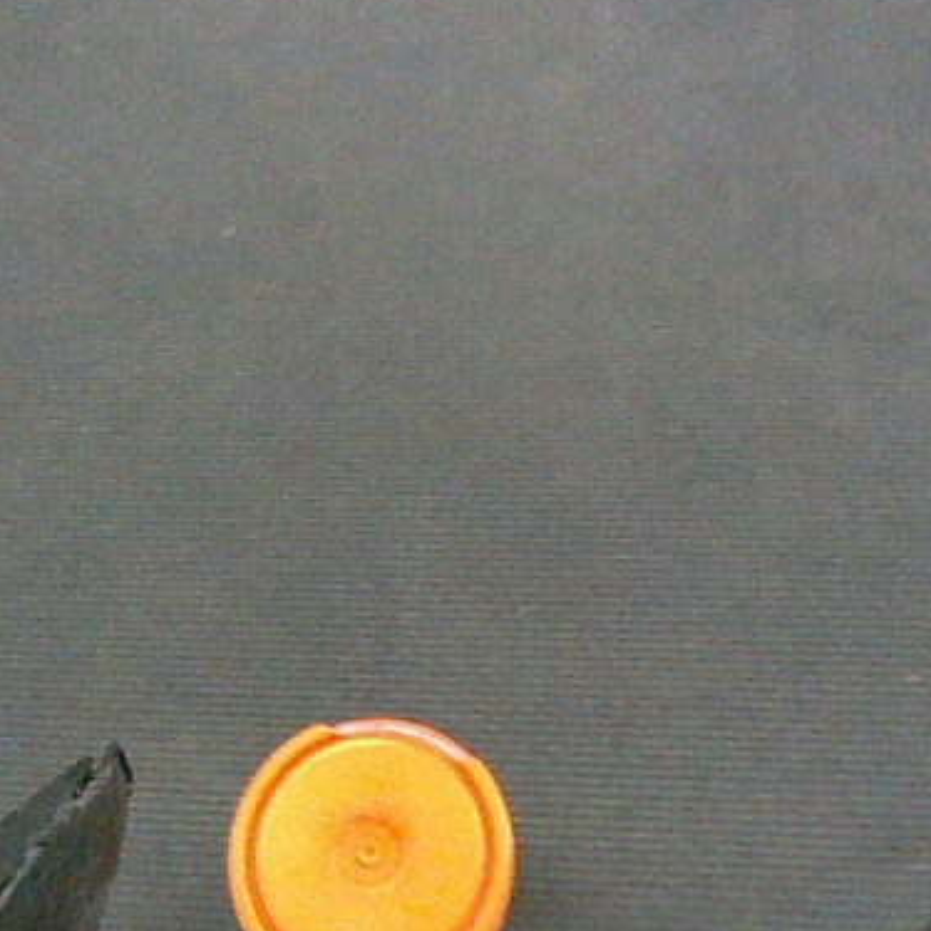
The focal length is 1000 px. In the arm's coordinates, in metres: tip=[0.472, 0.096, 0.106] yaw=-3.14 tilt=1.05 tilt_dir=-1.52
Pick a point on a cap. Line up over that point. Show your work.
Cap: at (373, 865)
Spot straight below the gripper: (505, 919)
Error right in the picture ≈ -0.022 m
Error up in the picture ≈ 0.008 m
Picture right, in the arm's axes = (cos(yaw), sin(yaw)) = (cos(-3.14), sin(-3.14)) = (-1.000, -0.002)
Picture up, in the arm's axes = (-sin(yaw), cos(yaw)) = (0.002, -1.000)
Move = error right × picture right + error up × picture up = -0.022 × (-1.000, -0.002) + 0.008 × (0.002, -1.000) = (0.022, -0.008) m
New position = tip + move = (0.472, 0.096) + (0.022, -0.008) = (0.494, 0.088) m
Length of the move = √(0.022² + (-0.008)²) = 0.023 m
Lined up to begin with (within 0.02 m)? 0.023 ≥ 0.02, so no
